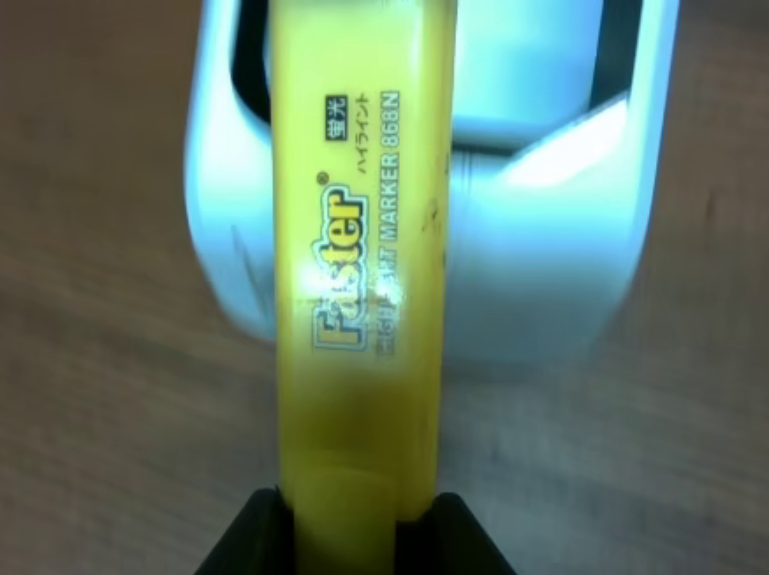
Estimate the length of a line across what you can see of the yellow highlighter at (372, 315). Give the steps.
Actual size ~ 2.3 cm
Endpoints: (277, 315), (442, 315)
Size in the image = 442 - 277 = 165 px
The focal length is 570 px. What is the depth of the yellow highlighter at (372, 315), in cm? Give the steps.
Distance = focal length * actual size / size in the image = 570 * 2.3 / 165 = 7.9 cm
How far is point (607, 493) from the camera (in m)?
0.14
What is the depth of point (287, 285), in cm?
7.8
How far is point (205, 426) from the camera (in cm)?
15.4
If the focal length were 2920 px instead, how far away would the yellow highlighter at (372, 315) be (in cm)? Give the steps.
Distance = focal length * actual size / size in the image = 2920 * 2.3 / 165 = 40.7 cm
